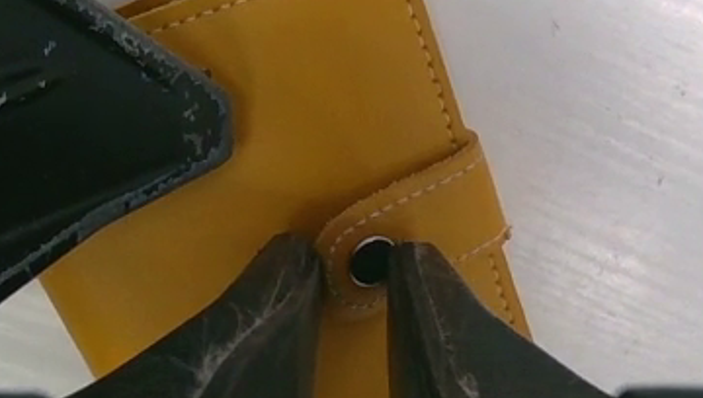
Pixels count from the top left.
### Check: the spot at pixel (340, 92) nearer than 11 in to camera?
Yep.

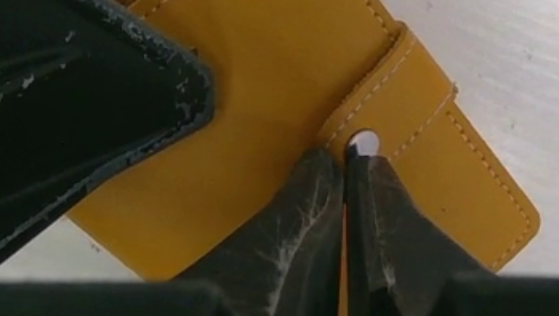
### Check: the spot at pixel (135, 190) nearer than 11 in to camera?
Yep.

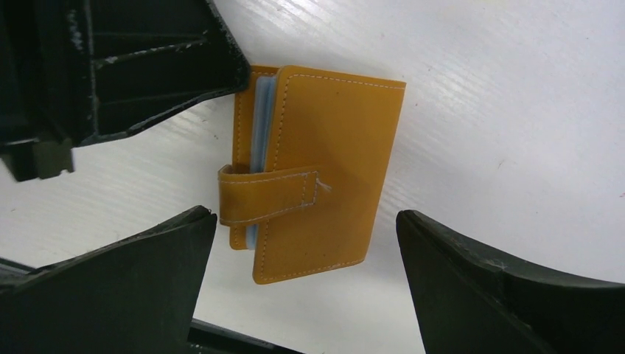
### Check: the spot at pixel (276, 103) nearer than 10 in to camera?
Yep.

